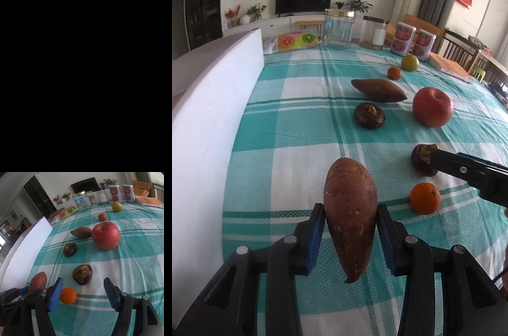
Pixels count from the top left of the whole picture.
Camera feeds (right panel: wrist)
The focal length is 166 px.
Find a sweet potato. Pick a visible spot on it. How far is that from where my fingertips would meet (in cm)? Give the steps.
Where the fingertips would meet: pixel (348, 208), depth ≈ 13.1 cm
Sweet potato: pixel (350, 216), depth ≈ 9.5 cm
Ahead = object depth - fingertip depth = 9.5 - 13.1 = -3.6 cm
Right of the fingertips ≈ 0.1 cm
Down from the fingertips ≈ -0.5 cm
Distance = sqrt(ahead^2 + right^2 + down^2) = sqrt((-3.6)^2 + 0.1^2 + (-0.5)^2) = 3.6 cm
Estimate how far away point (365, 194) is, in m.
0.104
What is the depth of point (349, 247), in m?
0.089
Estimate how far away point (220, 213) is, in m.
0.122
